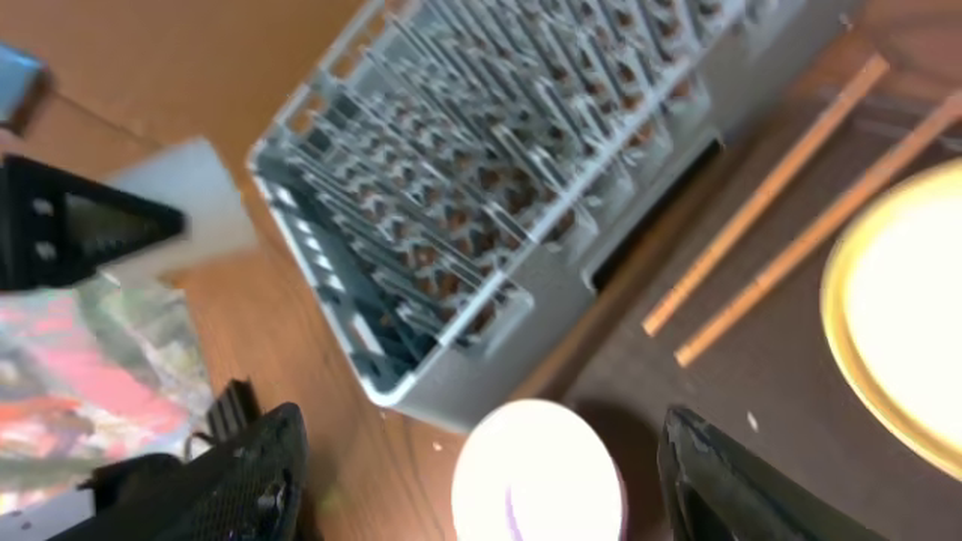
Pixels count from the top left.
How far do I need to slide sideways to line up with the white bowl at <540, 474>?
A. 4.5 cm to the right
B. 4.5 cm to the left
A

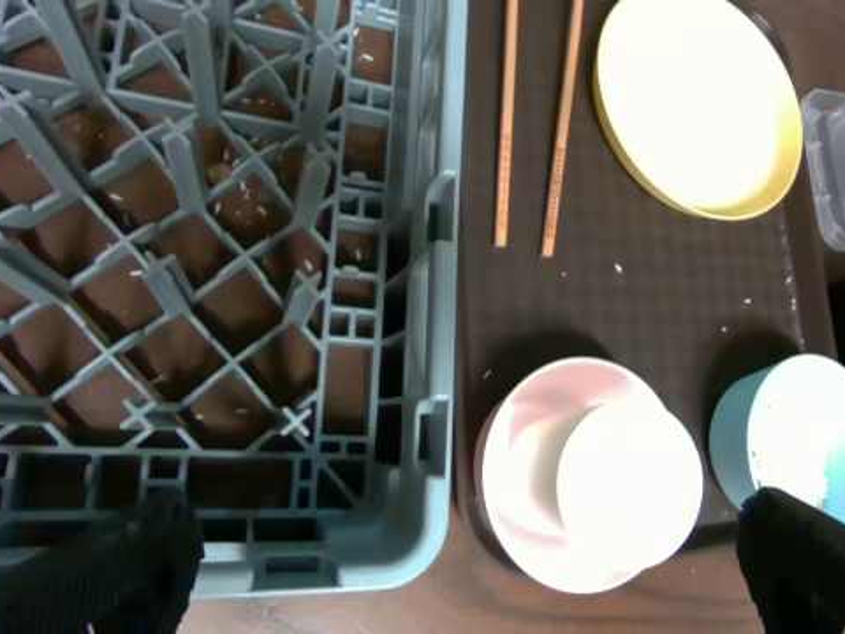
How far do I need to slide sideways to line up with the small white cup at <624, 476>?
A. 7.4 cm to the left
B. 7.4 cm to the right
B

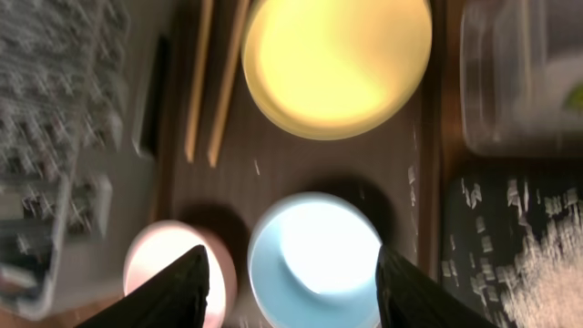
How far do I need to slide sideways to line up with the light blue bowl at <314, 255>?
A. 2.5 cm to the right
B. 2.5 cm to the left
A

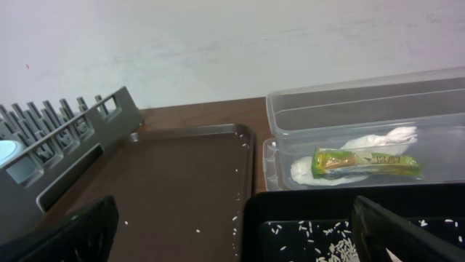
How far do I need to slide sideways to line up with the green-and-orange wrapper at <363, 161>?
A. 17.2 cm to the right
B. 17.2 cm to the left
A

